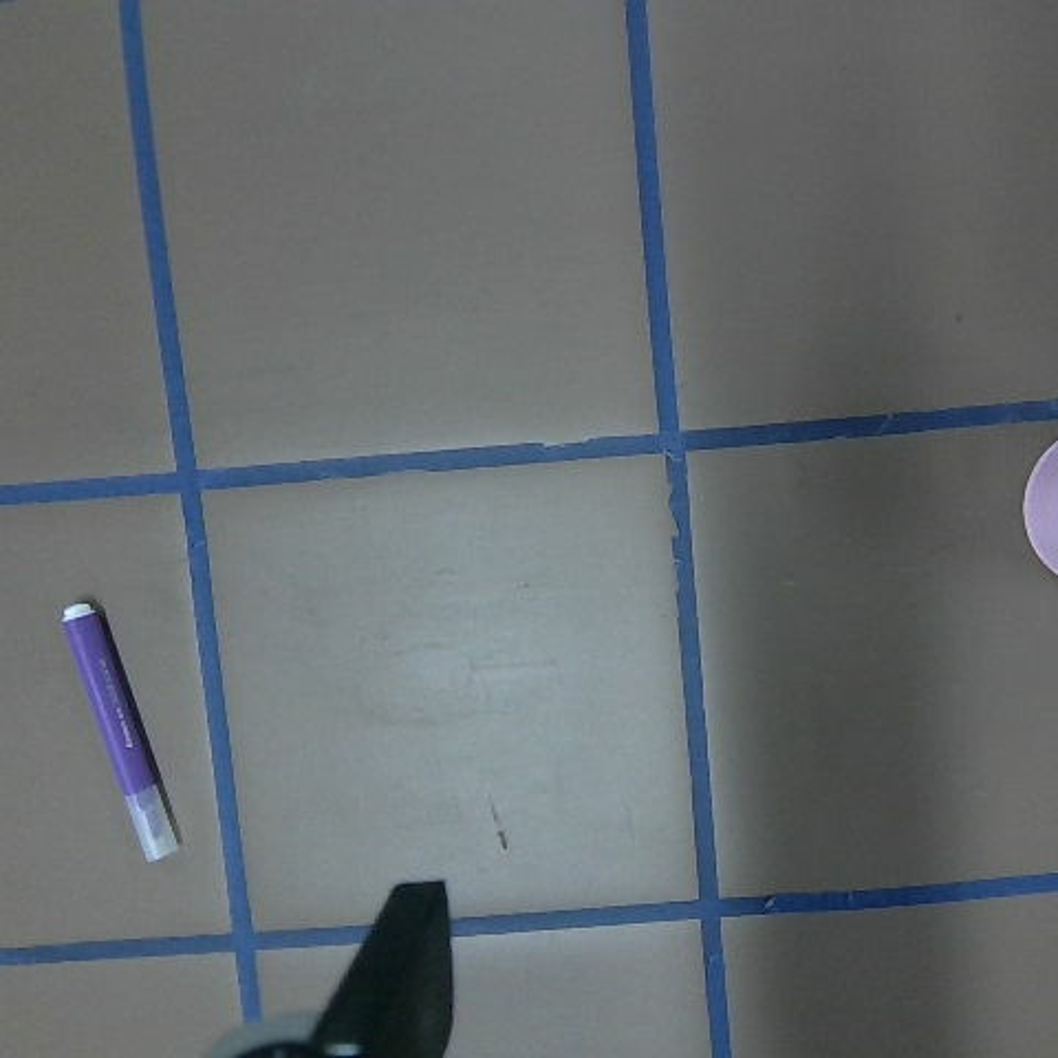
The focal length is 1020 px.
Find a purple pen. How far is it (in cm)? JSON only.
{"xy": [100, 666], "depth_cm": 51.1}
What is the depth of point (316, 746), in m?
0.519
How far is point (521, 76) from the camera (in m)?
0.485
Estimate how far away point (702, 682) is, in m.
0.514
